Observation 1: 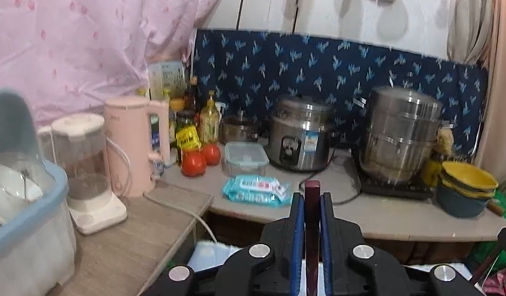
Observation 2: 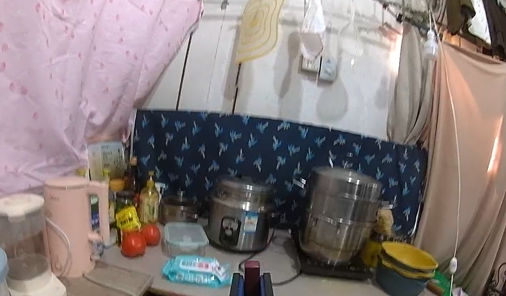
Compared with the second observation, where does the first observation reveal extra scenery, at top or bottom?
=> bottom
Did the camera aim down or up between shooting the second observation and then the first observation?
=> down
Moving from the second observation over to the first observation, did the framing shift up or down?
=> down
